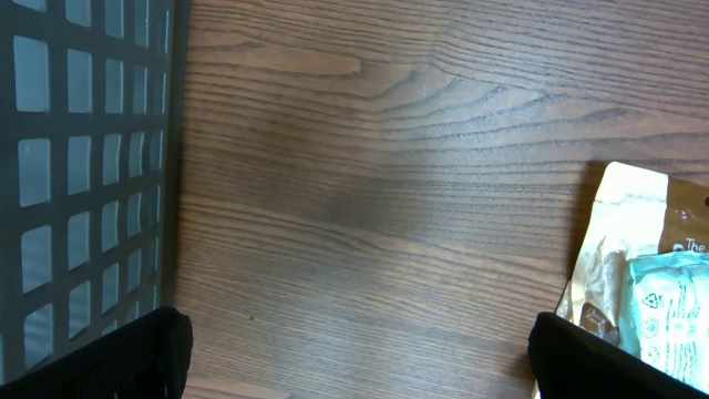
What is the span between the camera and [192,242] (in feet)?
0.98

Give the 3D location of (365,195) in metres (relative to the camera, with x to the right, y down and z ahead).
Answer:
(0.007, -0.004, 0.277)

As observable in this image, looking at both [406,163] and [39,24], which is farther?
[406,163]

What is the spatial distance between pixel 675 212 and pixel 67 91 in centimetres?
35.2

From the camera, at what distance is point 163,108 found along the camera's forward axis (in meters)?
0.24

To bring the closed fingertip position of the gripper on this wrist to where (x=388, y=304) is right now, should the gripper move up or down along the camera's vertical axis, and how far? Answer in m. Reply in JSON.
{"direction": "down", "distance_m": 0.051}

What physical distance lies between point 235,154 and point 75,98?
12.8cm

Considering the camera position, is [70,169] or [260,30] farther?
[260,30]

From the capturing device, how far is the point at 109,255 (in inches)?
7.73

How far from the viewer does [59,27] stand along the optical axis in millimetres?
143

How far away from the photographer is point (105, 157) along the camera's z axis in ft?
0.60

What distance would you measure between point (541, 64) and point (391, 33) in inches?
4.18

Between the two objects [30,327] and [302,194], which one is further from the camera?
[302,194]

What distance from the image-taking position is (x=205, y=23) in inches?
10.37

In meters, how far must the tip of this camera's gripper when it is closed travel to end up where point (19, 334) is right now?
0.14

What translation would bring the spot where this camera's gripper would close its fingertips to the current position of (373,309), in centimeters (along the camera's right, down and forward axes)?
(1.6, 5.6, 20.0)

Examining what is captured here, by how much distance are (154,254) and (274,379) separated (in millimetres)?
154

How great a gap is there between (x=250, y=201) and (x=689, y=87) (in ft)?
1.06

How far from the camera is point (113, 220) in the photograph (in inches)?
7.70

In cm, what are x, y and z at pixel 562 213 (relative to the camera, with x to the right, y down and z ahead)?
(15.3, 0.9, 26.6)

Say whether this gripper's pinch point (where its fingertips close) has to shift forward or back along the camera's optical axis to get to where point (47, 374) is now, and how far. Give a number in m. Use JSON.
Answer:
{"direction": "back", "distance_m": 0.035}

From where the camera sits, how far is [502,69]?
25.1cm

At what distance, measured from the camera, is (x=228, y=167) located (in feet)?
0.93

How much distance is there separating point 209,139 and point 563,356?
269 millimetres

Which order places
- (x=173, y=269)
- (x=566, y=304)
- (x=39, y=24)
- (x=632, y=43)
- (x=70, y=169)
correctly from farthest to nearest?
(x=173, y=269) → (x=566, y=304) → (x=632, y=43) → (x=70, y=169) → (x=39, y=24)

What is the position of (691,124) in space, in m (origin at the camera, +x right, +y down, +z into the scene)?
(0.232, -0.052, 0.246)

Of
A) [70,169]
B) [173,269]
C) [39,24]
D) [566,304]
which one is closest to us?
[39,24]
